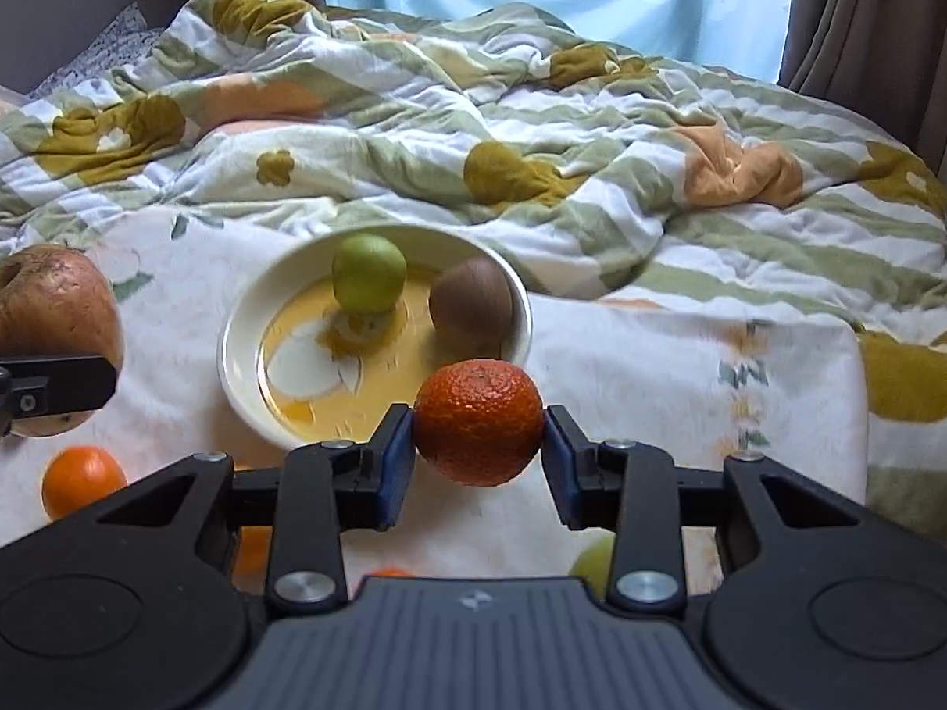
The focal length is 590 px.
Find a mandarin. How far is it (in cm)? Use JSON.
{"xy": [478, 423], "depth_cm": 12.1}
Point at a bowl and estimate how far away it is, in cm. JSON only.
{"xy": [247, 339], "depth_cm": 36.4}
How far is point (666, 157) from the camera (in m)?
0.78
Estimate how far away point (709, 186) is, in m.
0.79
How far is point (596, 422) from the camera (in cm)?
33.5
